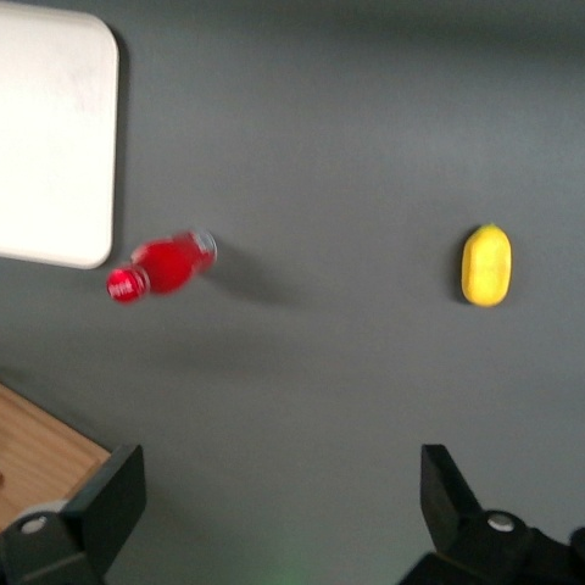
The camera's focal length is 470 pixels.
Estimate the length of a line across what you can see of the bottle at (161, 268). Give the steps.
True size ~ 5.3 cm
Endpoints: (153, 240), (169, 293)
Size in the image = sqrt((169 - 153)**2 + (293 - 240)**2) = 55 px
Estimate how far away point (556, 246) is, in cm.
51.3
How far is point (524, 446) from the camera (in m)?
0.572
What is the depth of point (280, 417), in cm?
58.2
